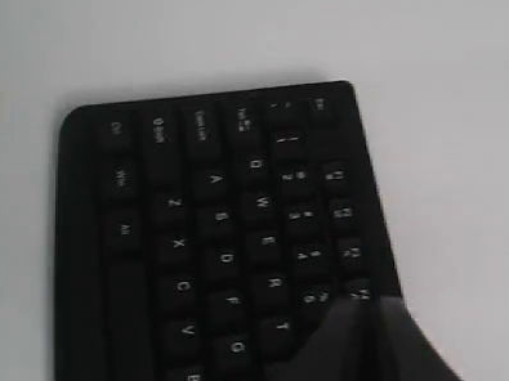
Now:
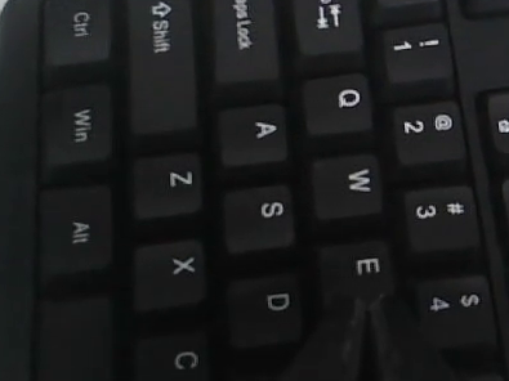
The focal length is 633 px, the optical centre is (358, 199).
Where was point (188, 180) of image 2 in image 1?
[179, 203]
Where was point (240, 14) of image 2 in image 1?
[199, 124]
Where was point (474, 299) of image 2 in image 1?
[317, 253]
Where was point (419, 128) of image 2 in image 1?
[289, 177]
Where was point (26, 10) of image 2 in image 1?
[82, 120]
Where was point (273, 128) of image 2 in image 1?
[219, 178]
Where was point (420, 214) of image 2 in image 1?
[292, 216]
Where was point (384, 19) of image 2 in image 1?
[271, 127]
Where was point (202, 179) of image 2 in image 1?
[186, 203]
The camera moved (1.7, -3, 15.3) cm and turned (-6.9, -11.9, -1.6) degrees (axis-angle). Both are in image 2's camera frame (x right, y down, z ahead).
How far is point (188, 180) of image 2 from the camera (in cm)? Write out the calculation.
Match in image 1: (179, 203)
Lens distortion: small
Without the rotation = (179, 203) rotated by (6.9, 11.9, 1.6) degrees = (315, 124)
Disparity in x = 315 - 188 = 127 px
Pixels from centre = 315 - 358 = -43 px
Depth = (focal length * move right - pixels from centre * move ahead) / disparity = (633 * 1.7 - (-43) * 15.3) / 127 = (1076.1 - (-657.9)) / 127 = 1734 / 127 = 13.7 cm
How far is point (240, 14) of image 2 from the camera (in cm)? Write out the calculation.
Match in image 1: (199, 124)
Lens distortion: small
Without the rotation = (199, 124) rotated by (6.9, 11.9, 1.6) degrees = (335, 46)
Disparity in x = 335 - 240 = 95 px
Pixels from centre = 335 - 358 = -23 px
Depth = (focal length * move right - pixels from centre * move ahead) / disparity = (633 * 1.7 - (-23) * 15.3) / 95 = (1076.1 - (-351.9)) / 95 = 1428 / 95 = 15.0 cm
